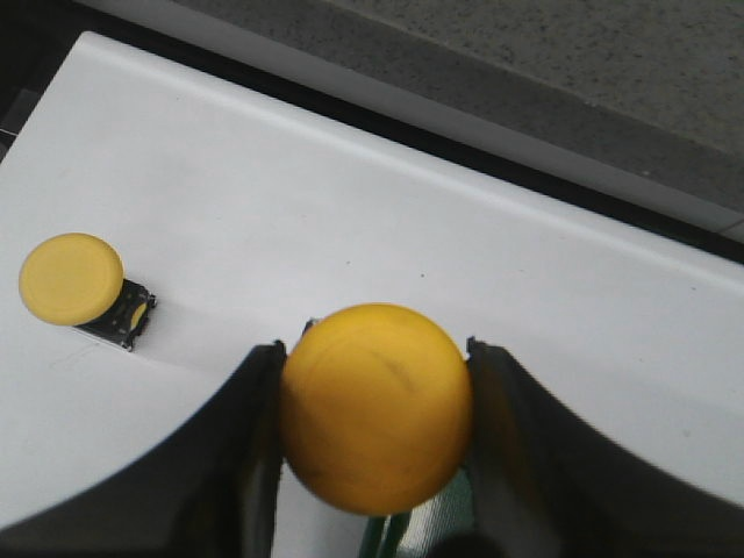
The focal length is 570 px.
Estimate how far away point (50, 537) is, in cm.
5.9
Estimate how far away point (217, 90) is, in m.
0.348
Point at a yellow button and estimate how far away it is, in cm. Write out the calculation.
Pixel: (71, 279)
Edges: (57, 236), (85, 322)
Span in the image = √((85 − 57)² + (322 − 236)²) = 90 px
Real span ≈ 3.8 cm
Distance from the camera = focal length × real span ÷ span in the image = 570 × 3.8 ÷ 90 = 24.1 cm
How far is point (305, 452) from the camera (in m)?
0.102
